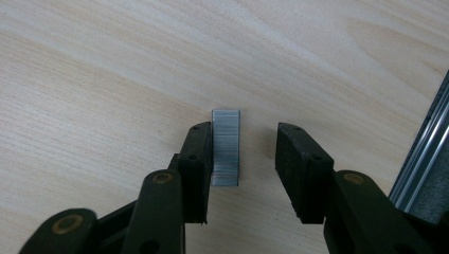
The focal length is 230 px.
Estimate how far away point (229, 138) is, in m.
0.093
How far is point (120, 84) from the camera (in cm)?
10.8
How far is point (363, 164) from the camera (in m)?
0.117
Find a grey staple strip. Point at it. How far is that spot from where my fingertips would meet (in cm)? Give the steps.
Where the fingertips would meet: at (242, 140), depth ≈ 11.2 cm
Grey staple strip: at (225, 118), depth ≈ 10.1 cm
Forward = object depth - fingertip depth = 10.1 - 11.2 = -1.1 cm
Right of the fingertips ≈ -0.8 cm
Down from the fingertips ≈ -1.0 cm
Straight-line distance = √(forward² + right² + down²) = √((-1.1)² + (-0.8)² + (-1.0)²) = 1.7 cm
